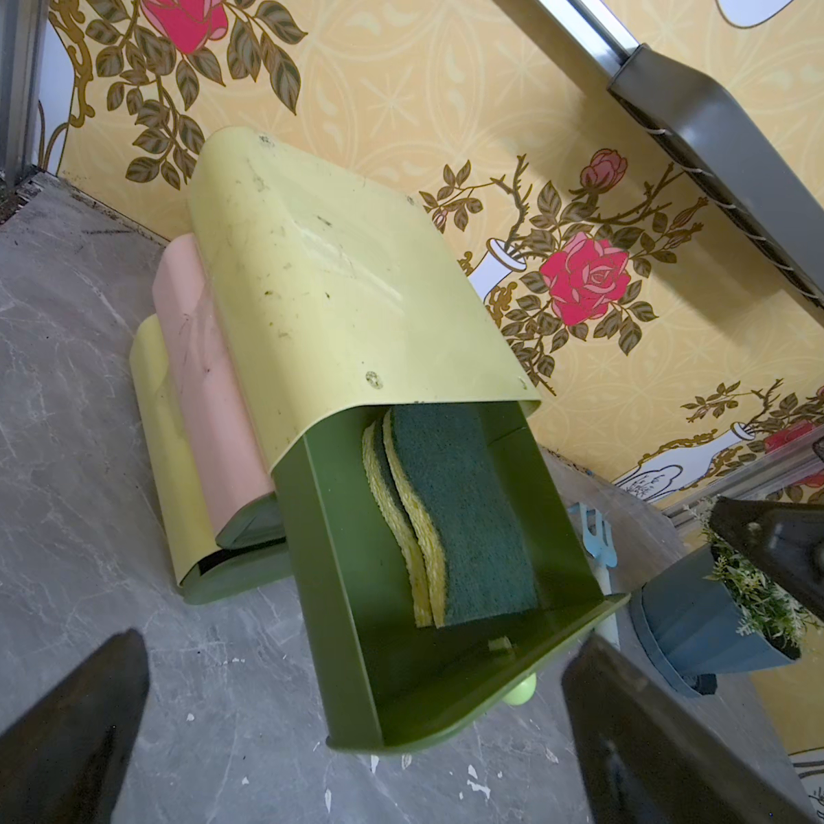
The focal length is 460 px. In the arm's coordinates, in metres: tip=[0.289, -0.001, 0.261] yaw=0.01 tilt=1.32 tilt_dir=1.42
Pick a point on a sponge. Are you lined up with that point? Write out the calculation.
Sponge: pixel (448, 485)
Spot straight below the gripper: (97, 810)
Offset right in the picture ≈ 0.117 m
Offset up in the picture ≈ 0.133 m
Picture right, in the arm's axes = (cos(yaw), sin(yaw)) = (cos(0.01), sin(0.01)) = (1.000, 0.010)
Picture up, in the arm's axes = (-sin(yaw), cos(yaw)) = (-0.010, 1.000)
Move = offset right × picture right + offset up × picture up = 0.117 × (1.000, 0.010) + 0.133 × (-0.010, 1.000) = (0.116, 0.134) m
Goal = tip + move = (0.289, -0.001) + (0.116, 0.134) = (0.405, 0.133) m
Distance to move = √(0.116² + 0.134²) = 0.177 m
Lined up (within 0.02 m)? 0.177 ≥ 0.02, so no
